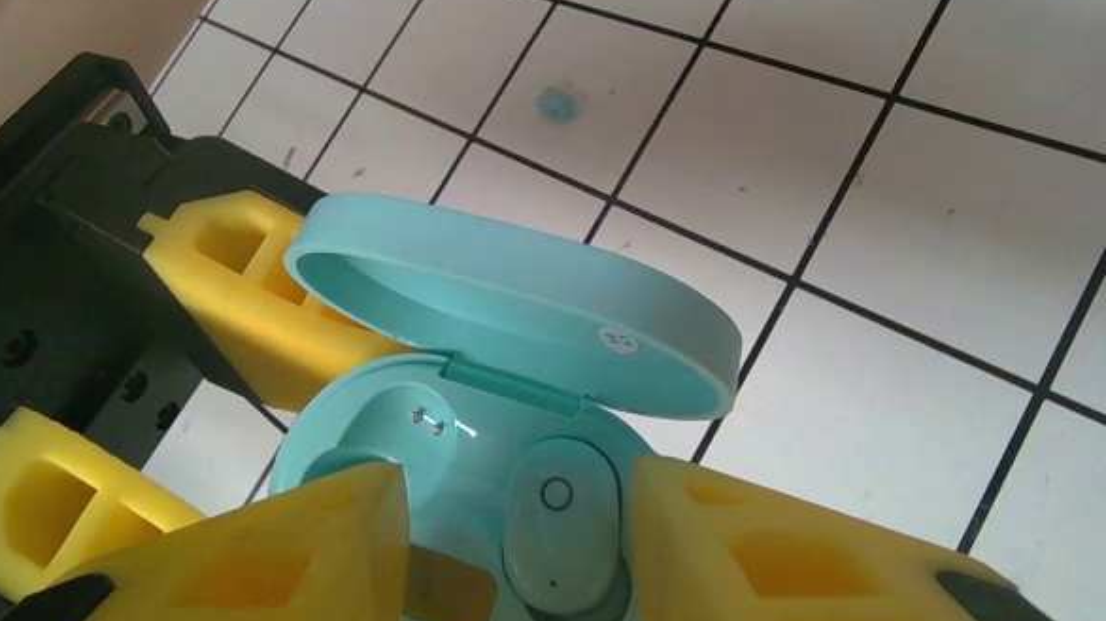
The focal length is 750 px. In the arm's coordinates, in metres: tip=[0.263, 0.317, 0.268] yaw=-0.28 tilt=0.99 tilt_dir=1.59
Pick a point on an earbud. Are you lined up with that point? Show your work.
Earbud: pixel (563, 512)
Spot straight below the gripper: (528, 500)
Offset right in the image ≈ 0.004 m
Offset up in the image ≈ -0.002 m
Image right, in the arm's axes = (cos(yaw), sin(yaw)) = (cos(-0.28), sin(-0.28)) = (0.961, -0.276)
Image up, in the arm's axes = (-sin(yaw), cos(yaw)) = (0.276, 0.961)
Move = offset right · image right + offset up · image up = 0.004 · (0.961, -0.276) + (-0.002) · (0.276, 0.961) = (0.003, -0.003) m
New position = tip + move = (0.263, 0.317) + (0.003, -0.003) = (0.266, 0.314) m
Length of the move = √(0.003² + (-0.003)²) = 0.004 m
Lined up (within 0.02 m)? 0.004 < 0.02, so yes
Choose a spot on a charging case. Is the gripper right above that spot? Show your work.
Charging case: pixel (536, 333)
Spot straight below the gripper: (528, 500)
Offset right in the image ≈ 0.002 m
Offset up in the image ≈ 0.020 m
Image right, in the arm's axes = (cos(yaw), sin(yaw)) = (cos(-0.28), sin(-0.28)) = (0.961, -0.276)
Image up, in the arm's axes = (-sin(yaw), cos(yaw)) = (0.276, 0.961)
Move = offset right · image right + offset up · image up = 0.002 · (0.961, -0.276) + 0.020 · (0.276, 0.961) = (0.007, 0.019) m
New position = tip + move = (0.263, 0.317) + (0.007, 0.019) = (0.270, 0.336) m
Length of the move = √(0.007² + 0.019²) = 0.02025 m
Lined up (within 0.02 m)? 0.02025 ≥ 0.02, so no
